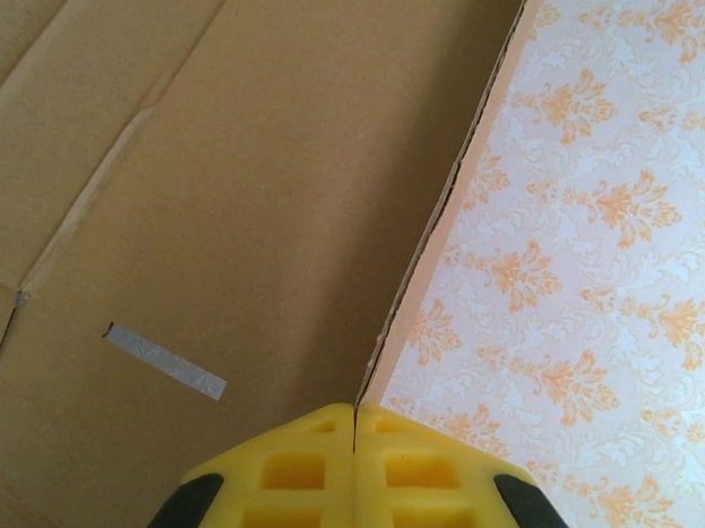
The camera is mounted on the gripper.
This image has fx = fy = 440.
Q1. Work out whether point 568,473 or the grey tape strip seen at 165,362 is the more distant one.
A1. Point 568,473 is the more distant one.

